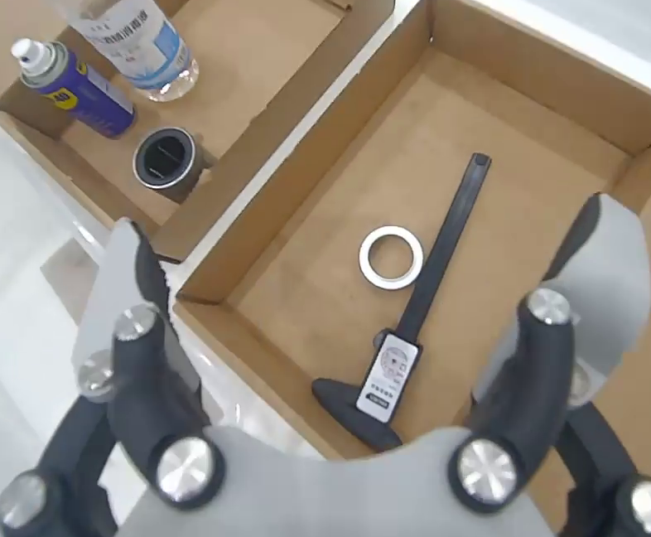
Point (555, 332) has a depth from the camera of eight centimetres.
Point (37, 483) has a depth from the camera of eight centimetres.
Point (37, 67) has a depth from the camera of twenty-eight centimetres.
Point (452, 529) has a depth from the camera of six centimetres.
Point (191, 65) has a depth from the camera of thirty-six centimetres.
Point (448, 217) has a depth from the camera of thirty-one centimetres.
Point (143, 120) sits thirty-eight centimetres from the camera.
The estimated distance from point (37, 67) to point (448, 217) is thirty-four centimetres.
